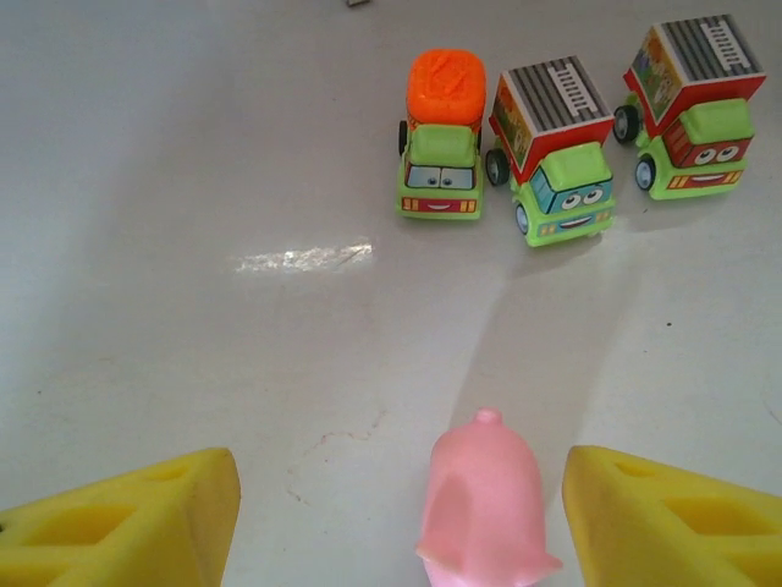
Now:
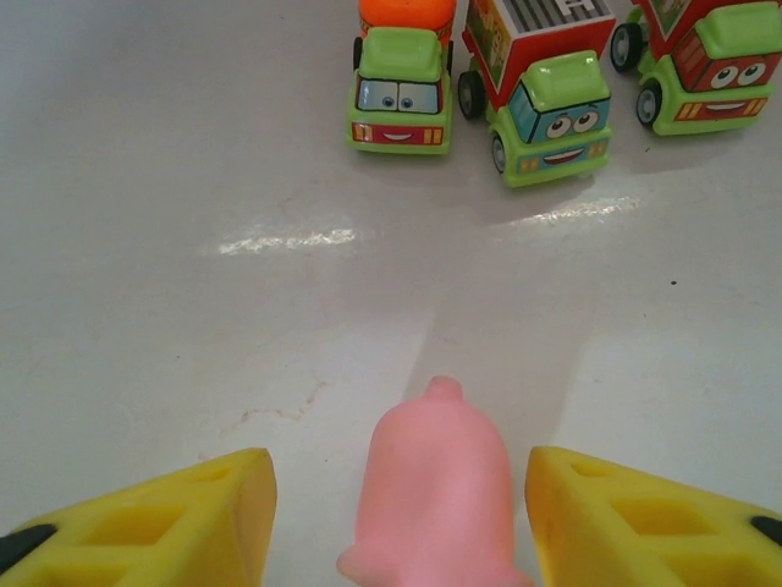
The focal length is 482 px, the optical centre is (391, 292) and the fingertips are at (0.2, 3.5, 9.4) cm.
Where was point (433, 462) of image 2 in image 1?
[482, 474]
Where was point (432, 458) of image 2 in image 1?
[482, 471]
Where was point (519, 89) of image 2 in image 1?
[539, 172]
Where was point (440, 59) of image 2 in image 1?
[474, 147]
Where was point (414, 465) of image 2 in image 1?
[469, 476]
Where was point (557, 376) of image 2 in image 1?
[577, 404]
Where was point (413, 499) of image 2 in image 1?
[469, 502]
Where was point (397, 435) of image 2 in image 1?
[452, 453]
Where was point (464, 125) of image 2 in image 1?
[492, 192]
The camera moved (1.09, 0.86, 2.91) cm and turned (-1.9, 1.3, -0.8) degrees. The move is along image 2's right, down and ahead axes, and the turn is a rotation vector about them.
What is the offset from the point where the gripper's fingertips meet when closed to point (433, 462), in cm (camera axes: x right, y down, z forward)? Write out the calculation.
In image 1: (482, 474)
Lens distortion: small
Corrected for the turn = (482, 474) rotated by (1.9, -1.3, 0.8) degrees = (467, 456)
Shift in x = 467 − 433 = 34 px
Pixels from centre = 467 − 391 = 76 px
Depth = (focal length × move right − pixels from centre × move ahead) ÷ shift = (482 × 1.09 − 76 × 2.91) ÷ 34 = (525.38 − 221.16) ÷ 34 = 304.22 ÷ 34 = 8.9 cm
Right of the camera = (x − centre x) × depth ÷ focal length = (433 − 391) × 8.9 ÷ 482 = 0.8 cm
Down from the camera = (y − centre y) × depth ÷ focal length = (462 − 292) × 8.9 ÷ 482 = 3.1 cm
From the fingertips = (right, down, depth) − fingertips = (0.8, 3.1, 8.9) − (0.2, 3.5, 9.4) = (0.6, -0.4, -0.5) cm
Would closing now pinch that exact spot? yes
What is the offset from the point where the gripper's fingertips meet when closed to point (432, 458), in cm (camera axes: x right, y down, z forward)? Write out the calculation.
In image 1: (482, 471)
Lens distortion: small
Corrected for the turn = (482, 471) rotated by (1.9, -1.3, 0.8) degrees = (467, 454)
Shift in x = 467 − 432 = 35 px
Pixels from centre = 467 − 391 = 76 px
Depth = (focal length × move right − pixels from centre × move ahead) ÷ shift = (482 × 1.09 − 76 × 2.91) ÷ 35 = (525.38 − 221.16) ÷ 35 = 304.22 ÷ 35 = 8.7 cm
Right of the camera = (x − centre x) × depth ÷ focal length = (432 − 391) × 8.7 ÷ 482 = 0.7 cm
Down from the camera = (y − centre y) × depth ÷ focal length = (458 − 292) × 8.7 ÷ 482 = 3.0 cm
From the fingertips = (right, down, depth) − fingertips = (0.7, 3.0, 8.7) − (0.2, 3.5, 9.4) = (0.5, -0.5, -0.7) cm
Would closing now pinch that exact spot? yes
